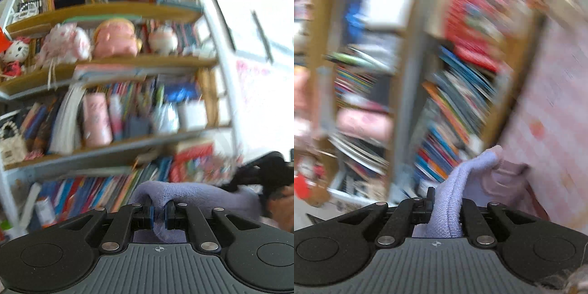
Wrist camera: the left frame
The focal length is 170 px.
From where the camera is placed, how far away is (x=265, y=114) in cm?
112.3

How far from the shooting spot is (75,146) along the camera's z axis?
53.0cm

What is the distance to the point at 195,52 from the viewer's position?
585 mm

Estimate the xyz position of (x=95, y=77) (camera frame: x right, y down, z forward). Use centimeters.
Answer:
(-17.8, -23.7, 52.6)

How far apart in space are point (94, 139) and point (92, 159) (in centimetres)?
28.0

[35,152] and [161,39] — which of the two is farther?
[161,39]

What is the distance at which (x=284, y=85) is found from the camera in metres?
1.156

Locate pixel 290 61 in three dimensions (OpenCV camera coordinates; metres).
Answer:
(1.531, -0.990, 1.165)

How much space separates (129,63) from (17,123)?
0.458 meters

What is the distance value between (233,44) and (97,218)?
4.444 ft

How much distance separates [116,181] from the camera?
2.081 feet

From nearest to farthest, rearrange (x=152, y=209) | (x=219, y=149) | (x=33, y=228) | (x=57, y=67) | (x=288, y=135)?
(x=152, y=209)
(x=57, y=67)
(x=33, y=228)
(x=219, y=149)
(x=288, y=135)

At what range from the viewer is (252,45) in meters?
1.018

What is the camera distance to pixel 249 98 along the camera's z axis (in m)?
1.061

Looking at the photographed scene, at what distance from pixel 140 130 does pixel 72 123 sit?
0.224m

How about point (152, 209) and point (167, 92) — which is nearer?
point (152, 209)

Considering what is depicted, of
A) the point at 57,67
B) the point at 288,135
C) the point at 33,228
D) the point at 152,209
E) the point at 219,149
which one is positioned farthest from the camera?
the point at 288,135

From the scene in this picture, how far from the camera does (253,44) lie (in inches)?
40.06

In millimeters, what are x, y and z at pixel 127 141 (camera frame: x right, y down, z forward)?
(-63, -19, 553)

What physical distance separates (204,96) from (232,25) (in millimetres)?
930

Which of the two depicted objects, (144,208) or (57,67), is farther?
(57,67)

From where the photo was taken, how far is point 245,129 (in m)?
1.065

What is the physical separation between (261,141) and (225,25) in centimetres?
97.0
